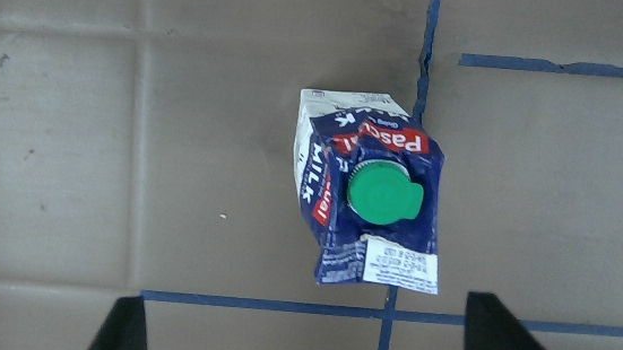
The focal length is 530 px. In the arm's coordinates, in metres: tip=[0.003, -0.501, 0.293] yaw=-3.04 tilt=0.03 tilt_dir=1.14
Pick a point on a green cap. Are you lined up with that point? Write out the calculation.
Green cap: at (382, 195)
Going straight down, the gripper lands at: (285, 143)
Offset right in the image ~ 0.045 m
Offset up in the image ~ 0.005 m, ignoring height (the point only appears below the landing spot because of the viewpoint)
Image right, in the arm's axes = (cos(yaw), sin(yaw)) = (cos(-3.04), sin(-3.04)) = (-0.995, -0.101)
Image up, in the arm's axes = (-sin(yaw), cos(yaw)) = (0.101, -0.995)
Move = offset right * image right + offset up * image up = 0.045 * (-0.995, -0.101) + 0.005 * (0.101, -0.995) = (-0.044, -0.010) m
Goal = tip + move = (0.003, -0.501) + (-0.044, -0.010) = (-0.041, -0.511) m
Length of the move = sqrt((-0.044)**2 + (-0.010)**2) = 0.045 m
Lined up (within 0.02 m)? 0.045 >= 0.02, so no
